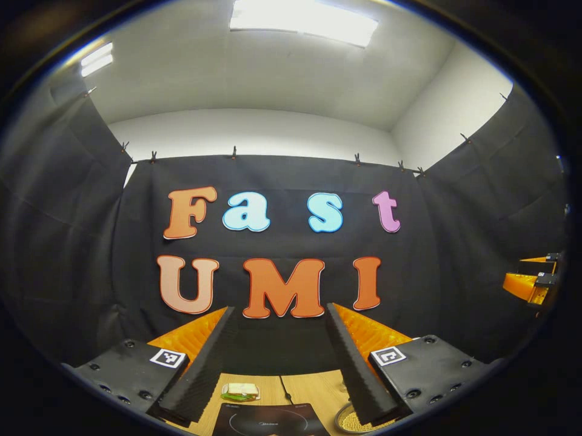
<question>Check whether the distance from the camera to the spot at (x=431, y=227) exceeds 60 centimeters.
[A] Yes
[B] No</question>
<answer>A</answer>
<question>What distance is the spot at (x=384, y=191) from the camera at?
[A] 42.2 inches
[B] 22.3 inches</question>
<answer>A</answer>
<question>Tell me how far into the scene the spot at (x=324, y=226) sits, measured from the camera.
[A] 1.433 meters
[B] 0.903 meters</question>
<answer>B</answer>
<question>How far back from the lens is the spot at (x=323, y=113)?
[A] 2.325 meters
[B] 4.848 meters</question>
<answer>A</answer>
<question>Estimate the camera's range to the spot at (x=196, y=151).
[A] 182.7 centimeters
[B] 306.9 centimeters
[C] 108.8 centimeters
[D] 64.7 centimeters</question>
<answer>A</answer>
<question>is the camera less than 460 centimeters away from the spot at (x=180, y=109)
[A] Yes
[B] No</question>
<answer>A</answer>
